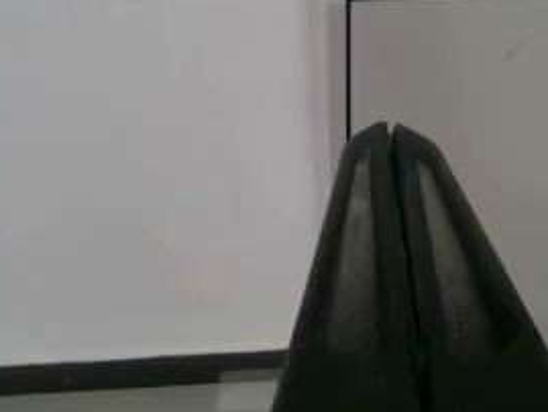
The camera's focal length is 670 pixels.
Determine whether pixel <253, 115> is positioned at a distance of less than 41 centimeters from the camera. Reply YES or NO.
NO
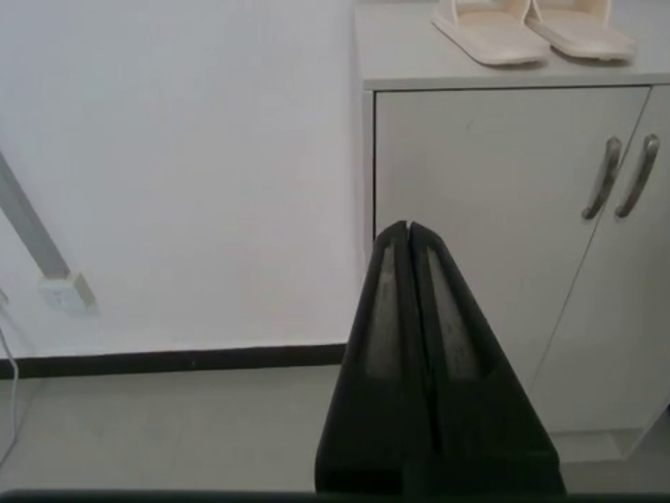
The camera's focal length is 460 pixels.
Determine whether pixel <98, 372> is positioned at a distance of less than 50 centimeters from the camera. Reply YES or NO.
NO
